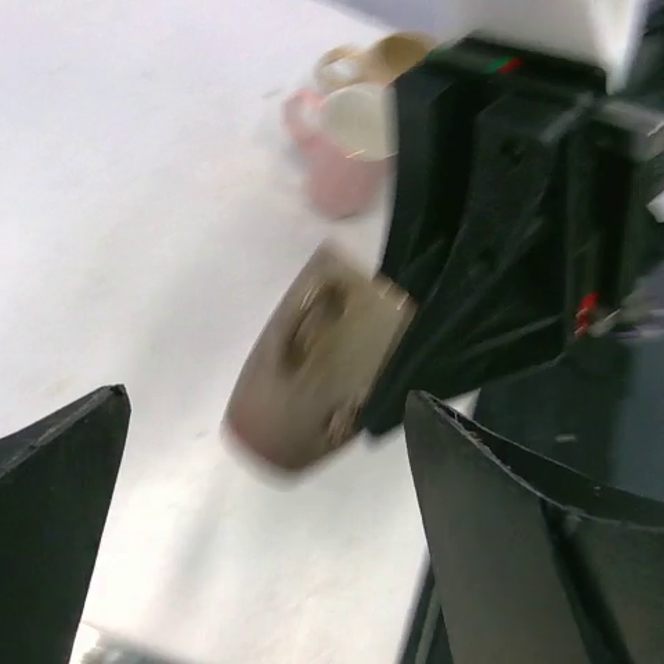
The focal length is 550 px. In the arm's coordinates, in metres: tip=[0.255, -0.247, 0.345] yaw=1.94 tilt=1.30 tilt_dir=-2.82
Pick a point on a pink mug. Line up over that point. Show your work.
Pink mug: pixel (343, 130)
Where the gripper would land: (239, 444)
Error right in the image ≈ 0.103 m
Error up in the image ≈ 0.343 m
Image right, in the arm's axes = (cos(yaw), sin(yaw)) = (cos(1.94), sin(1.94)) = (-0.361, 0.933)
Image up, in the arm's axes = (-sin(yaw), cos(yaw)) = (-0.933, -0.361)
Move = error right * image right + error up * image up = 0.103 * (-0.361, 0.933) + 0.343 * (-0.933, -0.361) = (-0.357, -0.028) m
Target = tip + move = (0.255, -0.247) + (-0.357, -0.028) = (-0.102, -0.275) m
Length of the move = sqrt((-0.357)^2 + (-0.028)^2) = 0.358 m
Already lined up (within 0.02 m)? 0.358 >= 0.02, so no
